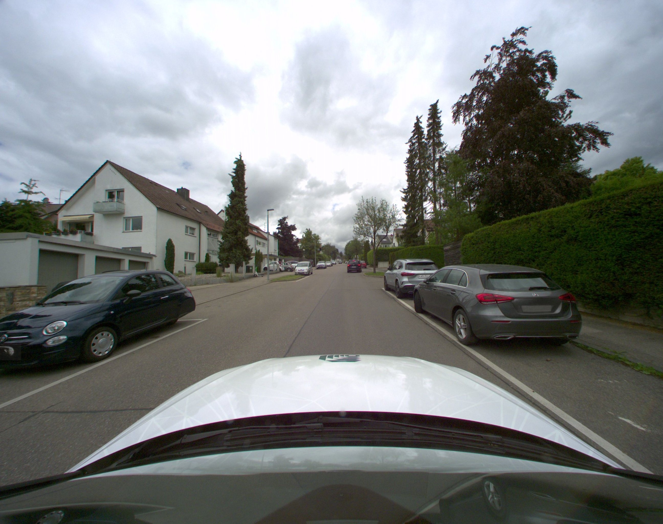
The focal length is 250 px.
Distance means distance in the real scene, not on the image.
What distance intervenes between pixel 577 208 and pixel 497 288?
3715mm

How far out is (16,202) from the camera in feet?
84.5

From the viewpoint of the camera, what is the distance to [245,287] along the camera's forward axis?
16.1m

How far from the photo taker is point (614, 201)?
500cm

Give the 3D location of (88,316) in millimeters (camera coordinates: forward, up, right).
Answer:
(4181, -927, -4168)

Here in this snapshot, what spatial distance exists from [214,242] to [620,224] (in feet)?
105

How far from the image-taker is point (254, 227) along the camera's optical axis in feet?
166

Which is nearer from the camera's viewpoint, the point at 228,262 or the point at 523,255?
the point at 523,255

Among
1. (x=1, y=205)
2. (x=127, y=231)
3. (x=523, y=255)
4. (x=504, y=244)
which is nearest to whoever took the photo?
(x=523, y=255)

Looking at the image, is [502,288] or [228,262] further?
[228,262]

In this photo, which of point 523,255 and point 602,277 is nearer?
point 602,277

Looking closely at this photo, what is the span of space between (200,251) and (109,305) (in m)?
25.9

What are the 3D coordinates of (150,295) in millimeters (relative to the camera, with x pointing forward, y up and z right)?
(5477, -770, -4097)

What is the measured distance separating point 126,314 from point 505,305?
22.4ft

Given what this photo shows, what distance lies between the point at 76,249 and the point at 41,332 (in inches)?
484

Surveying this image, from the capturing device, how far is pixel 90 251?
13.4 metres

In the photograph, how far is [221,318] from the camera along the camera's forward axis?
7120 millimetres

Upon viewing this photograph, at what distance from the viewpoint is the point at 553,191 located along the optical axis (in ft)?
54.2

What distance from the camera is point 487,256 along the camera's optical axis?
31.2 feet

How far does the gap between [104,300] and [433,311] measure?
6880 millimetres

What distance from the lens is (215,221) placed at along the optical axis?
3335 centimetres

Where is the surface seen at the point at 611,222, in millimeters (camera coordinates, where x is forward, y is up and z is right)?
(5001, 749, 5551)

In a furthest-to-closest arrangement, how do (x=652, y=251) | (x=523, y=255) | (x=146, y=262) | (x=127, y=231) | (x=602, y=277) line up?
(x=127, y=231) → (x=146, y=262) → (x=523, y=255) → (x=602, y=277) → (x=652, y=251)
